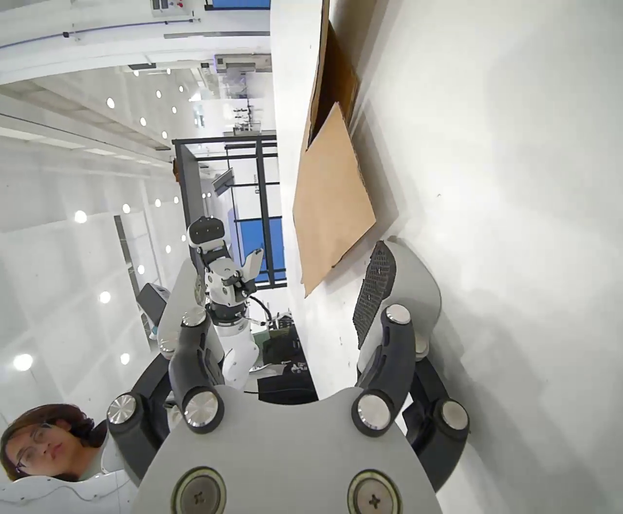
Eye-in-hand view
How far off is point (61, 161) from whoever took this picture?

about 3.214 m

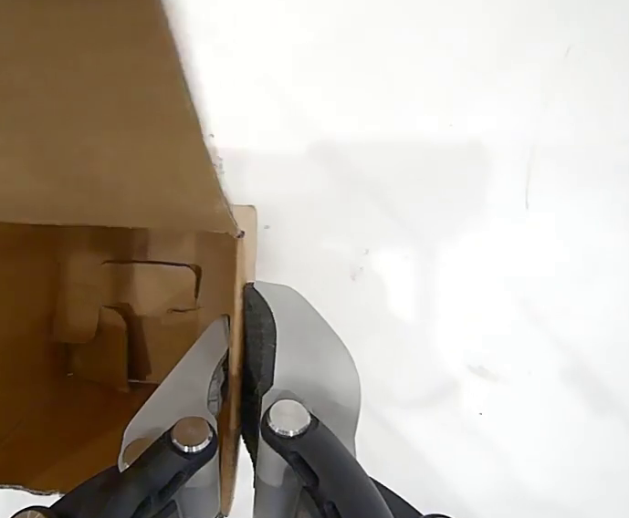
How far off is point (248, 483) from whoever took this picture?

about 0.185 m

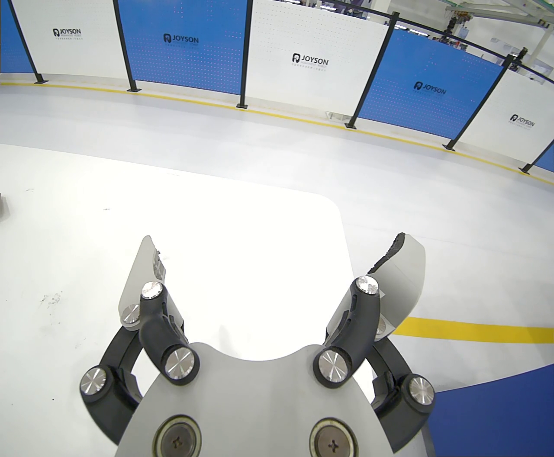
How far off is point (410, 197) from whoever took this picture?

about 1.865 m

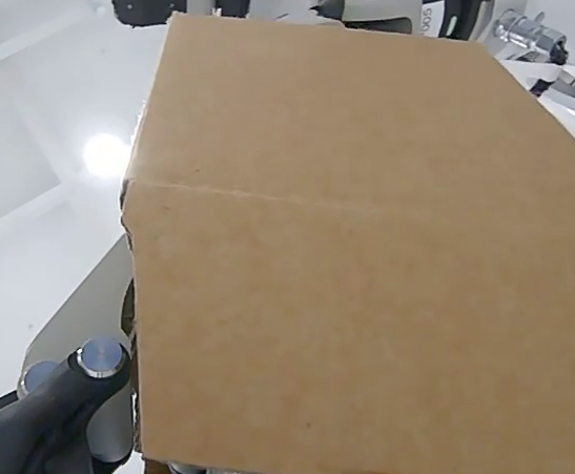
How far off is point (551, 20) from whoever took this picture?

about 0.257 m

